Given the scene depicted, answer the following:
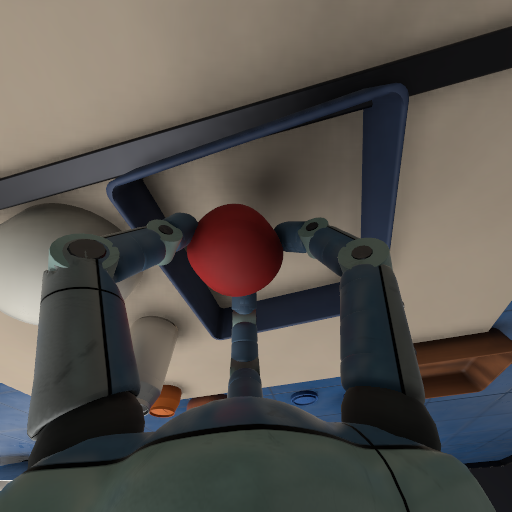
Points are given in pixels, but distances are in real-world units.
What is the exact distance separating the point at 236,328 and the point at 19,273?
0.500 feet

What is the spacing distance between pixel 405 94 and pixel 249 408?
0.148 meters

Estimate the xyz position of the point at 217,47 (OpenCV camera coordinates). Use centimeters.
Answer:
(-2.3, -12.3, 11.9)

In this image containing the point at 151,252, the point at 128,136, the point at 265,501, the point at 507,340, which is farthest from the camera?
the point at 507,340

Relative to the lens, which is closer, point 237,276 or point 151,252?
point 151,252

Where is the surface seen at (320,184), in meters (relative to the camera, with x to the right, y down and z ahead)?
(0.054, -0.060, 0.169)

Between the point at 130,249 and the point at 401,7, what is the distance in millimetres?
191

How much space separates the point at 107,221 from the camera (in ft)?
0.587

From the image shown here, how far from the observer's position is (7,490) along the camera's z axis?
0.097 feet

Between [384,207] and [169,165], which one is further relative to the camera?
[384,207]

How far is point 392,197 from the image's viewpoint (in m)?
0.134

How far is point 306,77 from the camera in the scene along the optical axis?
0.129 meters

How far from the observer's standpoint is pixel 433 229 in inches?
7.82

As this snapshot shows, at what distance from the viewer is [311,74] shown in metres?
0.128

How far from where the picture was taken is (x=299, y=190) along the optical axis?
0.171 m

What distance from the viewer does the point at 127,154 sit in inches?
5.49

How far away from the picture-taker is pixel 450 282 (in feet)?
0.798

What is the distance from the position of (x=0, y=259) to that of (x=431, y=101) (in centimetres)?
31.3

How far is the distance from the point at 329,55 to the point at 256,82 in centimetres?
4.6

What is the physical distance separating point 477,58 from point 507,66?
0.021 m

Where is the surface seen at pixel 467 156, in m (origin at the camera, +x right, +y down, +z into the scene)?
(0.168, -0.079, 0.160)

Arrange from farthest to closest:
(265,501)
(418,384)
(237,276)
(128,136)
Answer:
(128,136)
(237,276)
(418,384)
(265,501)

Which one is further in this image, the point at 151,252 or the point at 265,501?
the point at 151,252
